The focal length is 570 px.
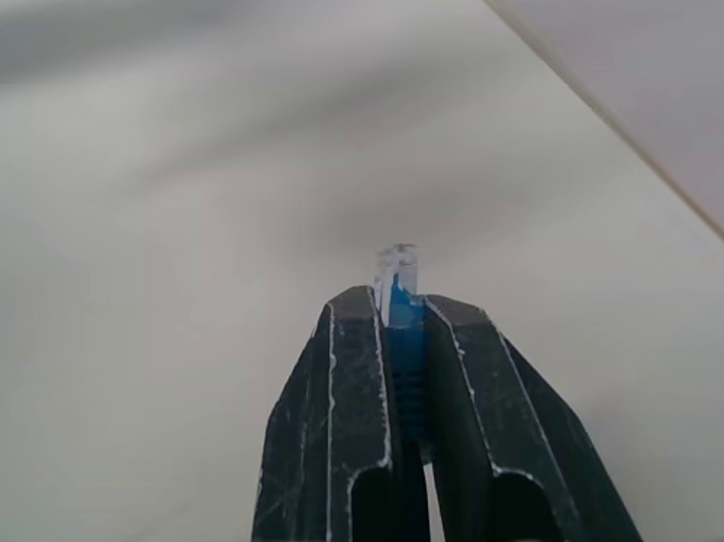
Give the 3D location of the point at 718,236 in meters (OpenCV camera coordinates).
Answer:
(0.131, -0.013, 0.211)

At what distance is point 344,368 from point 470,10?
0.862ft

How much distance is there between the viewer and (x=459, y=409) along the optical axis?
68 millimetres

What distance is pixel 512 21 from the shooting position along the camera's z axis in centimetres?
27.6

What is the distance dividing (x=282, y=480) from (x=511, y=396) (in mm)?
27

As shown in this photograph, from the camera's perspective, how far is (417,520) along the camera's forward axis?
0.231 ft

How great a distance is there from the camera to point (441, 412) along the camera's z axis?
7.5 centimetres

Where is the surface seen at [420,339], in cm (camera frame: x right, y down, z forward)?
(0.8, 1.0, 8.4)

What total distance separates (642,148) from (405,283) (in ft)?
0.596

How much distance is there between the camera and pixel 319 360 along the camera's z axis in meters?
0.072

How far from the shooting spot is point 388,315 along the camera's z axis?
0.087 metres

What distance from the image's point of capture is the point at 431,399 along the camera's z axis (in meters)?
0.080

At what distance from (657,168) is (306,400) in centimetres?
20.9

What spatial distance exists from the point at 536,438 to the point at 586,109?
8.45 inches

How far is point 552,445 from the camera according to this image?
2.47 inches

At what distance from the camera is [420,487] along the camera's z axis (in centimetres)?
7.9

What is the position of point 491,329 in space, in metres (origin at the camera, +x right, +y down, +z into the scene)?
(0.017, 0.008, 0.076)
